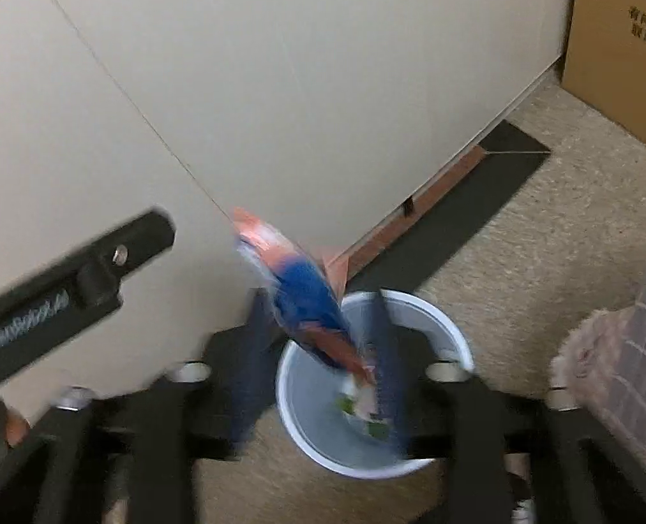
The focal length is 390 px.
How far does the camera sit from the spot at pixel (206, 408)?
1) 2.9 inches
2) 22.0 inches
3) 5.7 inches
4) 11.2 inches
1) 2.9 inches
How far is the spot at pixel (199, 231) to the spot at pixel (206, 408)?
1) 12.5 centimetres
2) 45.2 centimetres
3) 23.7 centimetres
2) 45.2 centimetres
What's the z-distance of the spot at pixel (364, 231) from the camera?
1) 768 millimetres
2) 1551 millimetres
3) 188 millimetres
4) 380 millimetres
1) 768 millimetres
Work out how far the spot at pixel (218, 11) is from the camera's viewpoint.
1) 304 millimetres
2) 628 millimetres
1) 304 millimetres
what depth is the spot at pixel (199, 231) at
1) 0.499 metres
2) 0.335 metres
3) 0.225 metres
1) 0.499 metres
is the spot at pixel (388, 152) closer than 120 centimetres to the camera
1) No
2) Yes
2) Yes
